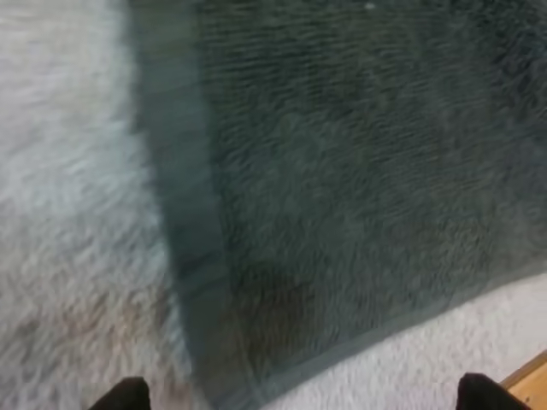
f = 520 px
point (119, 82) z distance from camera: 4 inches
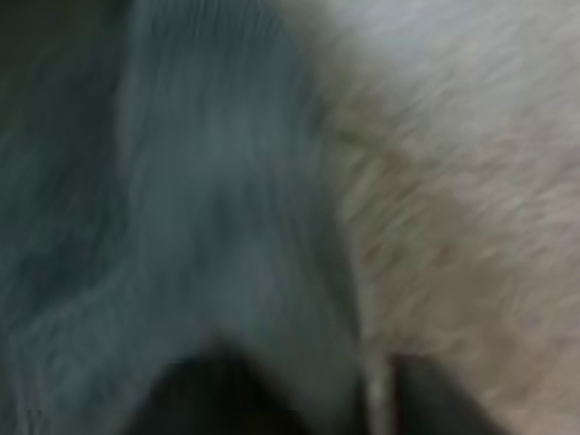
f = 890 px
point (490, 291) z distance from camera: 9 inches
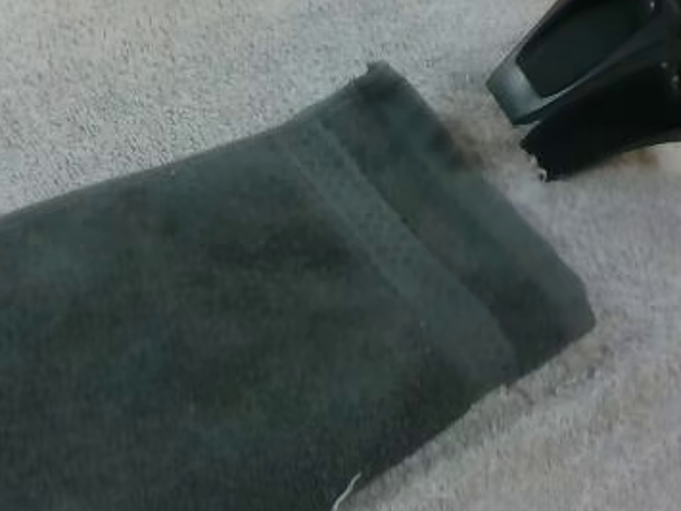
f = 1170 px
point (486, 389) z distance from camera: 15 inches
